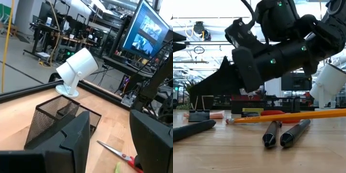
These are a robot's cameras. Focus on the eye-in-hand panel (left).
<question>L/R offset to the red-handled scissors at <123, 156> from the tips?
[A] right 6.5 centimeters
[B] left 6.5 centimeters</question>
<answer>[A]</answer>
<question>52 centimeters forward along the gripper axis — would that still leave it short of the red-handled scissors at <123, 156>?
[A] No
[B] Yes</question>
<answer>[A]</answer>
